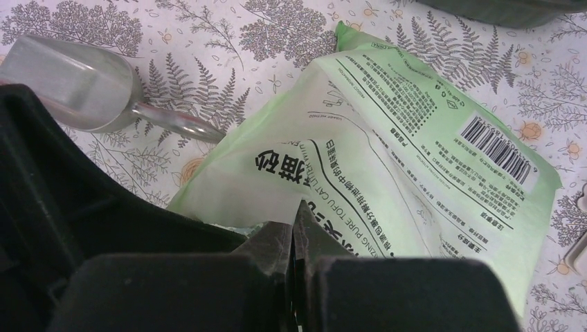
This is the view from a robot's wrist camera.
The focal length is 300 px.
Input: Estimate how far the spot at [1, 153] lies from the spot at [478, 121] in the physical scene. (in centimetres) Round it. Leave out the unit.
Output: 29
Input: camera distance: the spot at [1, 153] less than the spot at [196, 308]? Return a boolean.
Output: False
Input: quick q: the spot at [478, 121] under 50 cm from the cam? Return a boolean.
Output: True
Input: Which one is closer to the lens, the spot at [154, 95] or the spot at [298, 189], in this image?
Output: spot at [298, 189]
